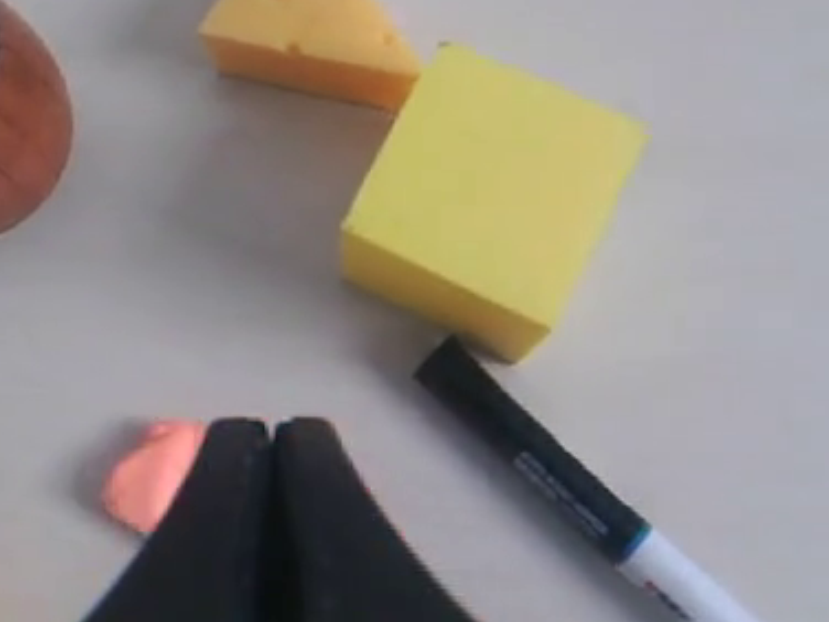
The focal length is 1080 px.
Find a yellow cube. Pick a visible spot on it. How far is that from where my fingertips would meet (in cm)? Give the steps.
Where the fingertips would meet: pixel (275, 503), depth ~ 12.0 cm
Yellow cube: pixel (477, 219), depth ~ 28.4 cm
Ahead = object depth - fingertip depth = 28.4 - 12.0 = 16.4 cm
Right of the fingertips ~ 5.5 cm
Down from the fingertips ~ -2.8 cm
Distance = sqrt(ahead**2 + right**2 + down**2) = sqrt(16.4**2 + 5.5**2 + (-2.8)**2) = 17.5 cm
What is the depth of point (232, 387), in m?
0.336
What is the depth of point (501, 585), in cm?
31.3
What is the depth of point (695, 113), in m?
0.350
